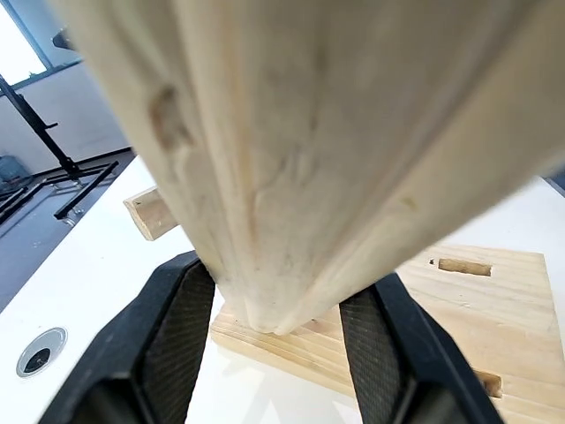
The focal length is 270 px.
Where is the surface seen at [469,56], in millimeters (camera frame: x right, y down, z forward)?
(31, -29, 45)

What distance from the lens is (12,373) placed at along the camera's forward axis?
279mm

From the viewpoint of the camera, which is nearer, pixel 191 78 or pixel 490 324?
pixel 191 78

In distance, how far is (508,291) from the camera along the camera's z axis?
0.592 ft

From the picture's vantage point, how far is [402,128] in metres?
0.05

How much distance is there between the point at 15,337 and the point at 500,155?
0.47m

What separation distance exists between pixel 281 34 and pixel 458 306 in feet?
0.65

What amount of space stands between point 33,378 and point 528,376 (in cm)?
41.4

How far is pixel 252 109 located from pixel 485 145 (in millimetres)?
44

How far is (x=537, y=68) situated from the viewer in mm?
45

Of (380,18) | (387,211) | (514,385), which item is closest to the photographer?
(380,18)

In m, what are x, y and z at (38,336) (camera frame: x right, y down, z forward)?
(-0.286, 0.123, 0.311)

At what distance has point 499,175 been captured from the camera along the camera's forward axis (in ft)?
0.17

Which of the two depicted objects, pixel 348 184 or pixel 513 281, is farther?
pixel 513 281

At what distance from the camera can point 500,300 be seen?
0.18 m

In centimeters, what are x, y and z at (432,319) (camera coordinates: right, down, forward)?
(3.6, 2.1, 6.5)

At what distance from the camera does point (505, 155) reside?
5.1cm

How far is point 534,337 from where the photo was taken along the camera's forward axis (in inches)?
6.08

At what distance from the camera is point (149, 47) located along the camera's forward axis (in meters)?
0.05

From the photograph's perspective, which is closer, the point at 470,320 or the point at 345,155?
the point at 345,155

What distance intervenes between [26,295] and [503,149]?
521 millimetres

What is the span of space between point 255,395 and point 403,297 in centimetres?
19.1

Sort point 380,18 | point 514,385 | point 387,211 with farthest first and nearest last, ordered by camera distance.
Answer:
point 514,385
point 387,211
point 380,18
